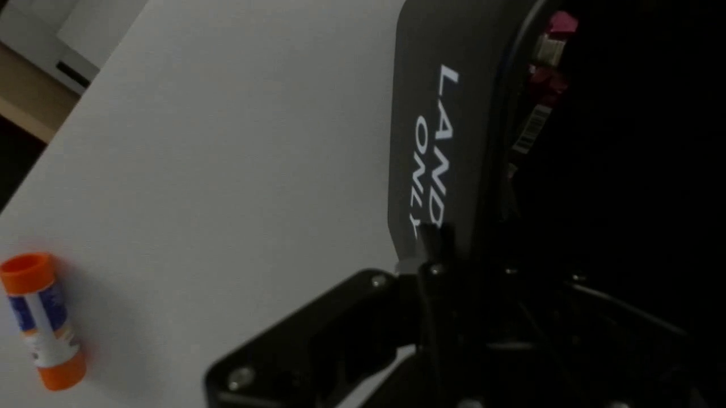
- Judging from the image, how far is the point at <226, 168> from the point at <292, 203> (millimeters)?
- I'd say 52 mm.
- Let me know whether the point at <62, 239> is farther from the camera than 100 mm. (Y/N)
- Y.
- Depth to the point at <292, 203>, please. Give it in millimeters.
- It's roughly 301 mm from the lens.
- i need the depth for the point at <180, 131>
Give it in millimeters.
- It's 268 mm away.
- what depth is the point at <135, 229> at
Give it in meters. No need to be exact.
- Roughly 0.29 m.
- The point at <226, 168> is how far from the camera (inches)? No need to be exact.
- Estimated at 11 in.
